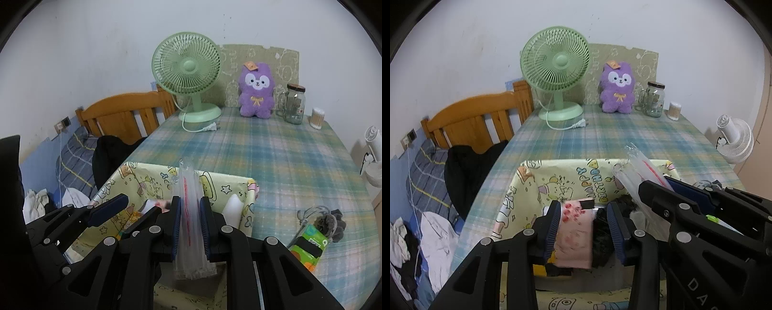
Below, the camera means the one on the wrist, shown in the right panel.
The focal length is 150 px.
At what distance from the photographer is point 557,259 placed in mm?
132

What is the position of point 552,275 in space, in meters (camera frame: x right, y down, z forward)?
(-0.033, 0.122, 0.129)

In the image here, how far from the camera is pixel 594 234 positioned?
15.6 centimetres

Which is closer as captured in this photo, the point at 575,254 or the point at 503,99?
the point at 575,254

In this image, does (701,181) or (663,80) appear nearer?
(701,181)

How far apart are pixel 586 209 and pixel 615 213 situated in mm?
83

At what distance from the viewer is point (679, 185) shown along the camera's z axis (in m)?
0.10

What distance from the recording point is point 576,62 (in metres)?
0.35

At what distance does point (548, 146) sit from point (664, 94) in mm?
486

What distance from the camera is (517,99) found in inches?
21.74

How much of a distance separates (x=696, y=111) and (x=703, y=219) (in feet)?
2.80

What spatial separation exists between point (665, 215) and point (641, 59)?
0.65 m

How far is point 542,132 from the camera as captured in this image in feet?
1.42

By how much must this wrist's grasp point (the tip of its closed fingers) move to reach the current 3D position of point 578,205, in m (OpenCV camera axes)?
(-0.005, 0.015, 0.056)

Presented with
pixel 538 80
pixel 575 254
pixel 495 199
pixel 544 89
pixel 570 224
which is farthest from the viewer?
pixel 544 89

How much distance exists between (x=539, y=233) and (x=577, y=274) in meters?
0.12

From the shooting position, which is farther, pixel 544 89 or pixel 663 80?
pixel 663 80

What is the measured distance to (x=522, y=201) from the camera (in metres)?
0.16

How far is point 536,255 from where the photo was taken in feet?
0.21

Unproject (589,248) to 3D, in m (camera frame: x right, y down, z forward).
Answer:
(0.007, 0.087, 0.138)

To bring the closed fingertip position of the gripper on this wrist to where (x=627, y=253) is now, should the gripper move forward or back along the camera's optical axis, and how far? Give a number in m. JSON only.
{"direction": "back", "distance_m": 0.065}

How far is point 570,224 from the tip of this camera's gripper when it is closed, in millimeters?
51

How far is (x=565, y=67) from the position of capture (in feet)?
1.12

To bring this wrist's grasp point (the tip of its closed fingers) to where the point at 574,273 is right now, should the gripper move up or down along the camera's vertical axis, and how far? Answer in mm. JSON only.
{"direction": "down", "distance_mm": 100}

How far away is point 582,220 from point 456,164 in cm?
68.9

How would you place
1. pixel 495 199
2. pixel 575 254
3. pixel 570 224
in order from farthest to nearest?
pixel 495 199
pixel 570 224
pixel 575 254

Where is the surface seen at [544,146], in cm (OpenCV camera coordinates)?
(-9.8, -5.4, 37.4)
